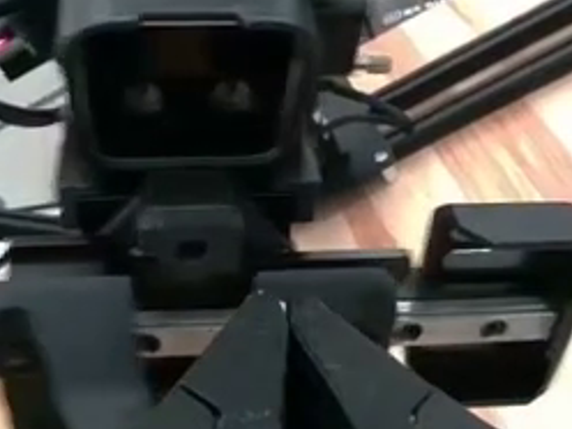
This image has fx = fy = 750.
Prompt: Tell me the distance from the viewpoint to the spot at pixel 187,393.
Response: 7.3 centimetres

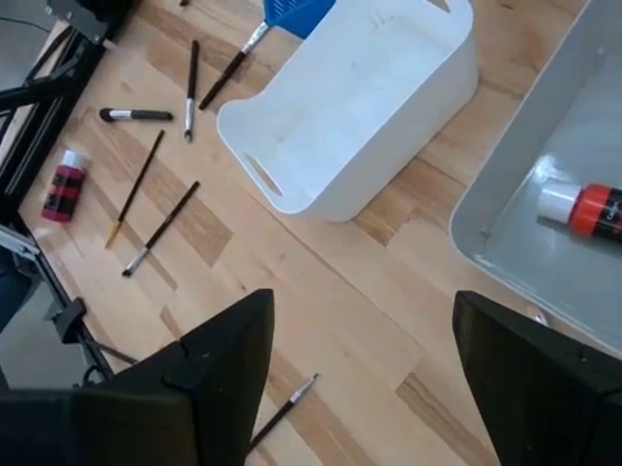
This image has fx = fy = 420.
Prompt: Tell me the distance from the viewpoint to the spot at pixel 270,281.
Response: 41.5 centimetres

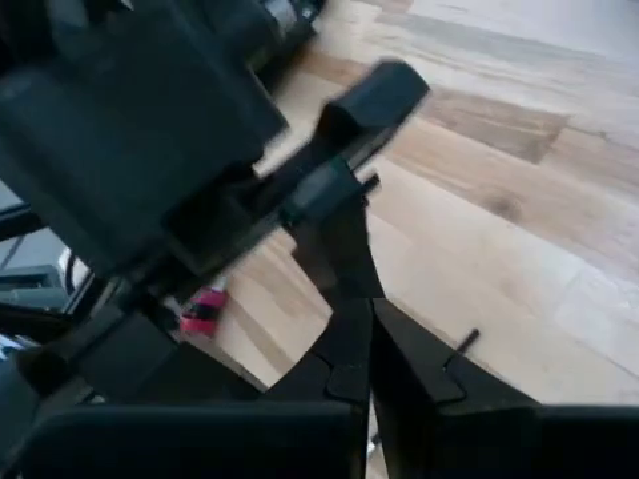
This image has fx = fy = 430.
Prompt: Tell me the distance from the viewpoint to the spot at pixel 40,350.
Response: 12.2 centimetres

